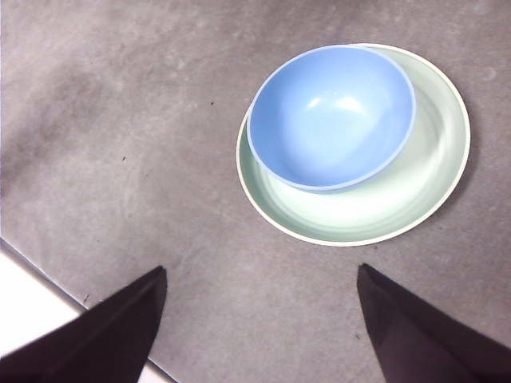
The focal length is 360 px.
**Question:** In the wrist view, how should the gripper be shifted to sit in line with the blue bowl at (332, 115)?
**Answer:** right: 6.9 cm, up: 1.3 cm

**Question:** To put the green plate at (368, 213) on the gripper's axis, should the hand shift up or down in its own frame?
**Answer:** down

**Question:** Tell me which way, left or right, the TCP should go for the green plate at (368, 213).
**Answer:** right

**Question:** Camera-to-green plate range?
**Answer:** approximately 30.7 cm

